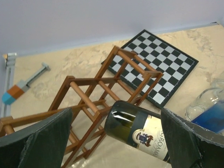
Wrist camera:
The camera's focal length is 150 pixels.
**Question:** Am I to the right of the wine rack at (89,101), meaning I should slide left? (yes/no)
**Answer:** Yes.

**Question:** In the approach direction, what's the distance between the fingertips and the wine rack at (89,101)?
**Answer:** 10.9 centimeters.

